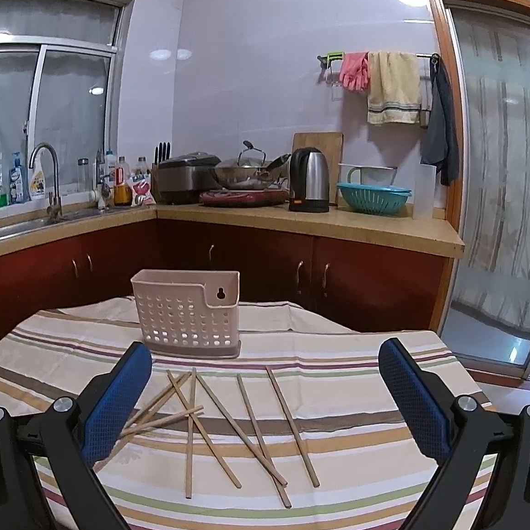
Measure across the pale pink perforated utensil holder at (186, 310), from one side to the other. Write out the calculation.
Actual span ≈ 15.6 cm
Edges: (185, 356), (187, 271)
Span in pixels = √((187 - 185)² + (356 - 271)²) = 85 px
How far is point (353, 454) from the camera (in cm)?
28.1
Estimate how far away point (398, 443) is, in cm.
28.5
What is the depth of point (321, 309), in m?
0.841
